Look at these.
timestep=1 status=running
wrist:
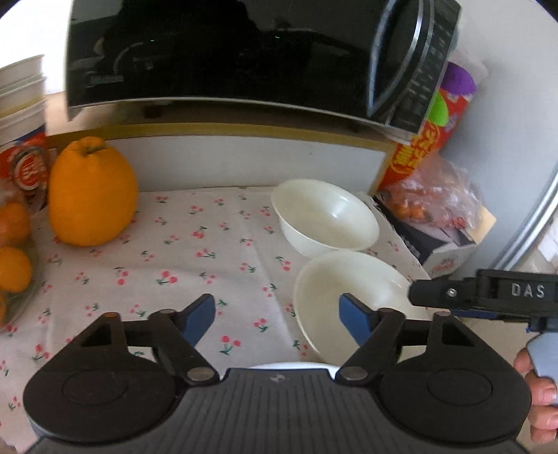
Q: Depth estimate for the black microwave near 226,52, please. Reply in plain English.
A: I'd say 0.192 metres.
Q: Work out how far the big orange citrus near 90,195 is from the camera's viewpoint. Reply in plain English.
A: I'd estimate 0.165 metres.
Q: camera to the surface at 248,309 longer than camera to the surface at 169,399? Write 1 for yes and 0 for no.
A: 1
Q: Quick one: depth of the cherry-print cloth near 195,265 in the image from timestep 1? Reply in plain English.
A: It's 0.223 metres away.
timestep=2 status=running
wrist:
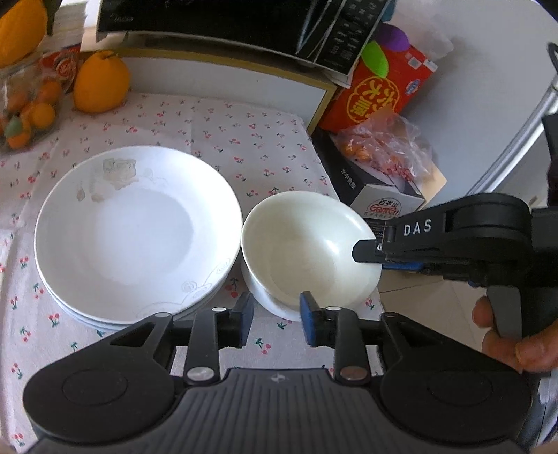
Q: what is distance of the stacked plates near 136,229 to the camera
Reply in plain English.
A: Looks like 0.206 metres.
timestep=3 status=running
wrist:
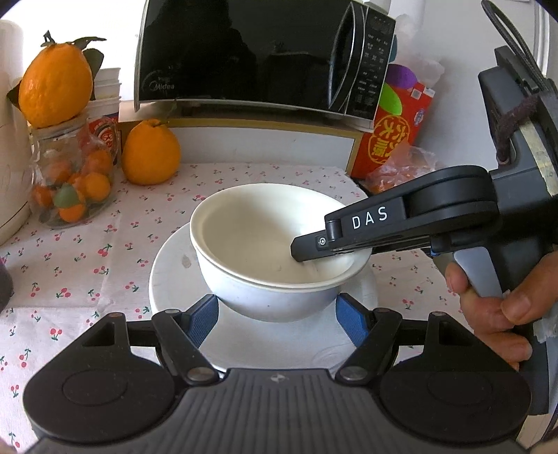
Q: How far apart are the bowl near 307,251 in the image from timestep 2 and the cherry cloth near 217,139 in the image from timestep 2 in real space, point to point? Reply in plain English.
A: They're about 0.219 metres apart.
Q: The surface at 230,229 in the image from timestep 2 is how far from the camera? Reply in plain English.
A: I'd say 0.203 metres.
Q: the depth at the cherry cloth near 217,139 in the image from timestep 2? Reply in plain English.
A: It's roughly 0.344 metres from the lens.
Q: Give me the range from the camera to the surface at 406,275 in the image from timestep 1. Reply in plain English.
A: 0.272 metres.
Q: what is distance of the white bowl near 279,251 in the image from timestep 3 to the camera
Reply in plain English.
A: 0.189 metres from the camera.
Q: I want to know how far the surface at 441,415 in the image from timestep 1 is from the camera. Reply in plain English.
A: Estimated at 0.038 metres.
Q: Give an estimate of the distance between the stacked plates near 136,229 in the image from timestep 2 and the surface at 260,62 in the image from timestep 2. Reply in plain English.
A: Looks like 0.381 metres.
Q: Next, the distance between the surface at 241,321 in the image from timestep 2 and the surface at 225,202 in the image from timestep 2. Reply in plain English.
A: 0.138 metres or so.
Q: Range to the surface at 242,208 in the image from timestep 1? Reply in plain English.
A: Approximately 0.297 metres.
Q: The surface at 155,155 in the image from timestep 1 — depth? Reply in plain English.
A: 0.274 metres from the camera.
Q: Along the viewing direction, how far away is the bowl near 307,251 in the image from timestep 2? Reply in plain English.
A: It's about 0.229 metres away.
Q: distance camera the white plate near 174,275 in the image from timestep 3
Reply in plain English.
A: Its depth is about 0.189 metres.
